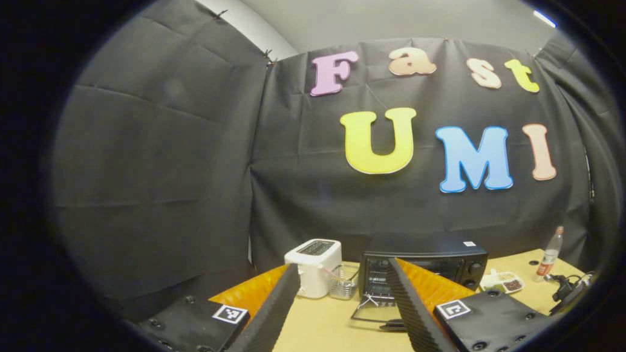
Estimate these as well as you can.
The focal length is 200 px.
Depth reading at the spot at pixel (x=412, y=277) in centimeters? Roughly 10.0 cm.
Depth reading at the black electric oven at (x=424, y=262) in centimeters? Roughly 39.3 cm.
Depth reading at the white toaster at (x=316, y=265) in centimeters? Roughly 50.0 cm.
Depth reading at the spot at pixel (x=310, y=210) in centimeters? Roughly 90.4 cm.
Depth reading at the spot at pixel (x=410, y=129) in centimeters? Roughly 74.8 cm.
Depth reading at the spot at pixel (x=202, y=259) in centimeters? Roughly 65.5 cm.
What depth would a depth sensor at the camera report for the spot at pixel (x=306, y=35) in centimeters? Roughly 200.8 cm.
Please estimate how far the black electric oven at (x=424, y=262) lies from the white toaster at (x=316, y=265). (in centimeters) Roughly 30.2 cm.
